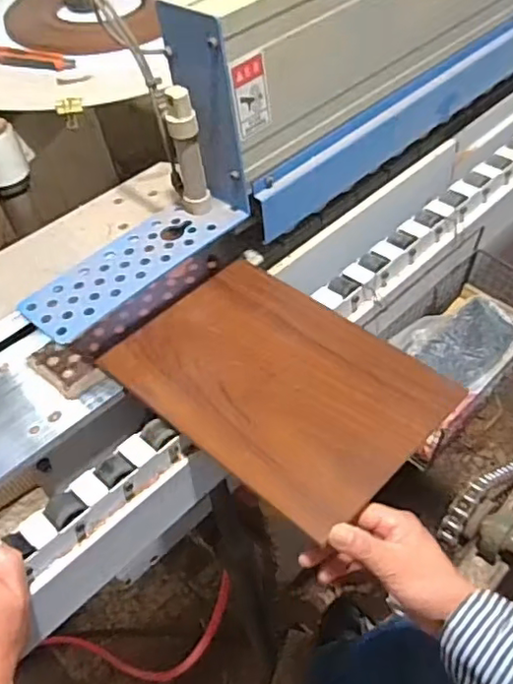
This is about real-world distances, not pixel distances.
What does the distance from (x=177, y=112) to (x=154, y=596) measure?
3.793ft

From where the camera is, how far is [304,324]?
58.4cm

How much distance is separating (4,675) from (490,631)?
0.35 m

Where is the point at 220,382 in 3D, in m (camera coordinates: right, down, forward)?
(-0.031, 0.039, 0.551)

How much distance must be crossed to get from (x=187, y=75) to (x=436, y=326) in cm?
40.8

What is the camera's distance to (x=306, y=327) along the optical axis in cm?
58.1

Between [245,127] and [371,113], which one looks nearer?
[245,127]

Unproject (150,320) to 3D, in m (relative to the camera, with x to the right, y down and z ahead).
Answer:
(-0.106, -0.019, 0.631)

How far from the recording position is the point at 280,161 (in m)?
0.64

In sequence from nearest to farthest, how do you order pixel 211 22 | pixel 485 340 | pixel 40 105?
1. pixel 211 22
2. pixel 485 340
3. pixel 40 105

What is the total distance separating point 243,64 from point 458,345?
1.336ft

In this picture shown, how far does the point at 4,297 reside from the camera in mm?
650

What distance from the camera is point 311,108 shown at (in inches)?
25.10

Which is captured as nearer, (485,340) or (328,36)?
(328,36)

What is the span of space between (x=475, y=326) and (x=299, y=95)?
1.158ft

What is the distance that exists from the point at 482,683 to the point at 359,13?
61.9 cm

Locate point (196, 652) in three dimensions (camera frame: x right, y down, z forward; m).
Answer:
(-0.095, 0.499, 0.929)

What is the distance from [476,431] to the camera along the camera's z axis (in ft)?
5.19

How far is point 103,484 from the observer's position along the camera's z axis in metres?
0.51

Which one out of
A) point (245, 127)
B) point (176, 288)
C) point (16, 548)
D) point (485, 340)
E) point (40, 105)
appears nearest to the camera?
point (16, 548)

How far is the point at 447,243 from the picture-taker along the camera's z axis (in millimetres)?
724

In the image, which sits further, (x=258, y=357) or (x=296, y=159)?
(x=296, y=159)

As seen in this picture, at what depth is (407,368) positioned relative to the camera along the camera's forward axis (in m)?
0.54
